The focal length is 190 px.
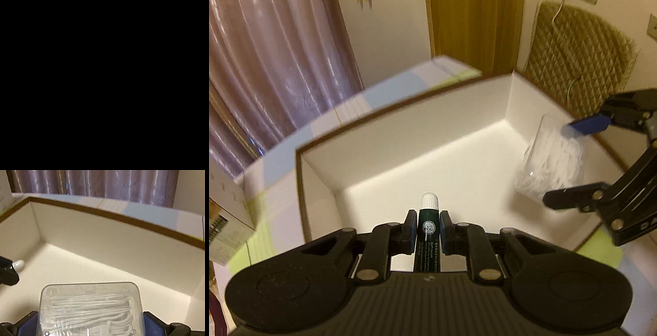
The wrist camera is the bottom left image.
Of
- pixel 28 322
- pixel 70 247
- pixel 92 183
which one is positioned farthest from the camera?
pixel 92 183

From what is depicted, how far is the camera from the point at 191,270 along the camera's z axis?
11.35 inches

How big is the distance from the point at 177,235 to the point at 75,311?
0.211 m

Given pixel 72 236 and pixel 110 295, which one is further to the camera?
pixel 72 236

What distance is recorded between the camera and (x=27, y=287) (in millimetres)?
338

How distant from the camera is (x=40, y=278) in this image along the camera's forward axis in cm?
35.4

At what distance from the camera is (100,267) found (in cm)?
37.2

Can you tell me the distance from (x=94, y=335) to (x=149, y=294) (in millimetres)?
238

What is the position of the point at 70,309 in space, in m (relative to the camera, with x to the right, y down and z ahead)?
(-0.020, 0.035, 0.114)

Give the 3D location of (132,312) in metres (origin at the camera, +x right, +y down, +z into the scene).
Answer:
(0.019, 0.036, 0.113)

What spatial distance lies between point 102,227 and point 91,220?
2.2 cm

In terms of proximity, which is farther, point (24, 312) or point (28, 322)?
point (24, 312)

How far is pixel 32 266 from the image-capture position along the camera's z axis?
1.236 feet

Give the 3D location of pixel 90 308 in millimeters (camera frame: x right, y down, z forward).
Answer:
(-7, 34, 115)

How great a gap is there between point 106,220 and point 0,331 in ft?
0.830

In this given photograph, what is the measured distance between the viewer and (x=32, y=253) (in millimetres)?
402

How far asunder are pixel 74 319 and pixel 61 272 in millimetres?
261

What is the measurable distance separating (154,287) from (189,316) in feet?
0.285

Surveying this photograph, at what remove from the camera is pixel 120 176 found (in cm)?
116.3

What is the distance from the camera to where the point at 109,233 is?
12.65 inches

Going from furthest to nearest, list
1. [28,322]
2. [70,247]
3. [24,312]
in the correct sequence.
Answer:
[70,247], [24,312], [28,322]

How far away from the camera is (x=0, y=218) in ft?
1.027

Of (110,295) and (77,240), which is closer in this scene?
(110,295)
